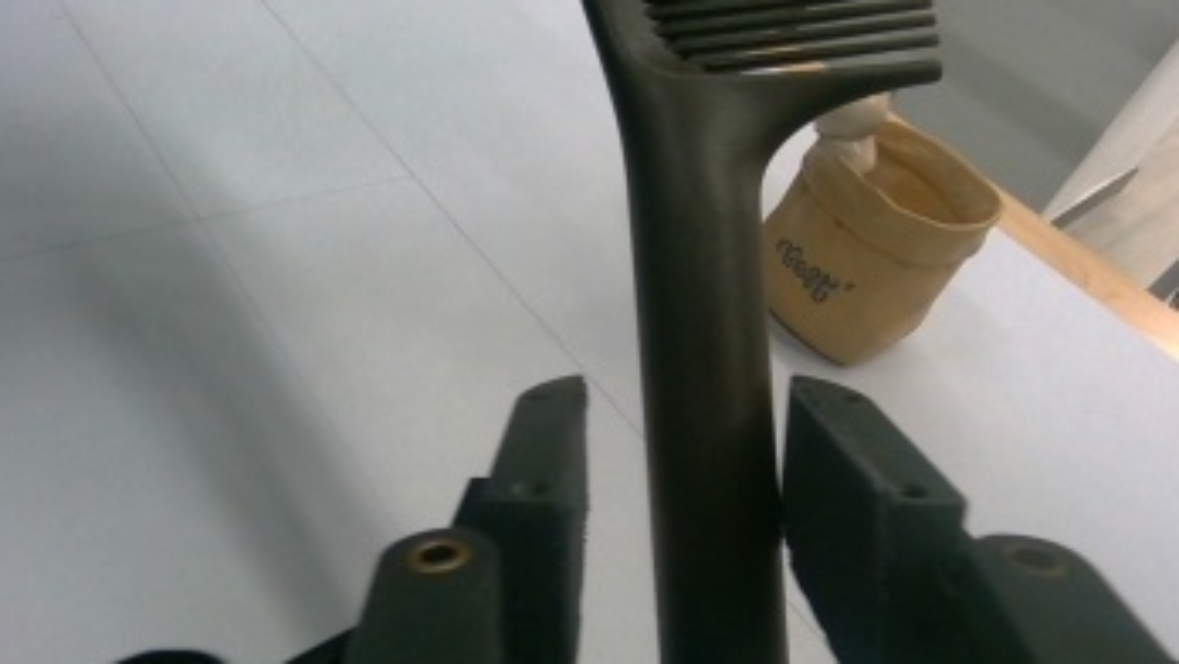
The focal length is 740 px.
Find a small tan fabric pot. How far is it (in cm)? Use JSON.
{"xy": [872, 235], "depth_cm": 27.6}
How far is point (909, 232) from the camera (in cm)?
26.8
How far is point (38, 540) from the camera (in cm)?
19.7
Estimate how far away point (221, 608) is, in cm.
19.7
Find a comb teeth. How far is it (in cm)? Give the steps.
Location: (733, 35)
Endpoints: (658, 33), (933, 33)
Apparent size = 933 - 658 = 275 px
Real size ~ 3.9 cm
Depth = focal length * real size / apparent size = 740 * 3.9 / 275 = 10.5 cm
